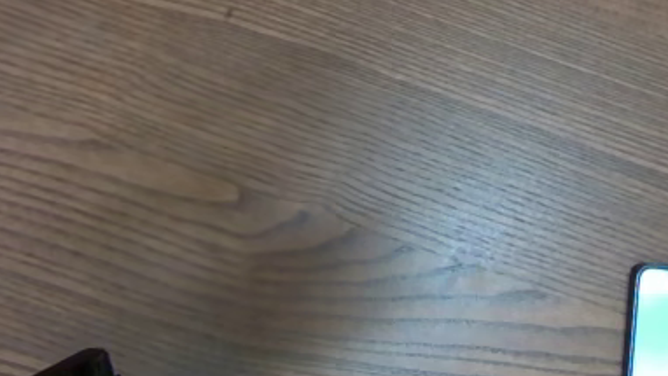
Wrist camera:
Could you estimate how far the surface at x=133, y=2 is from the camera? 0.334 m
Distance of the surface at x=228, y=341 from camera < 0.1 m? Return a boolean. false
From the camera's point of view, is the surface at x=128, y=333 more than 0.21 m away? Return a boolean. true
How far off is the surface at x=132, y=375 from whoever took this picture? 0.321 m
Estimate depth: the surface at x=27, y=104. 0.331 m
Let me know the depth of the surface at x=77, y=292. 0.324 m
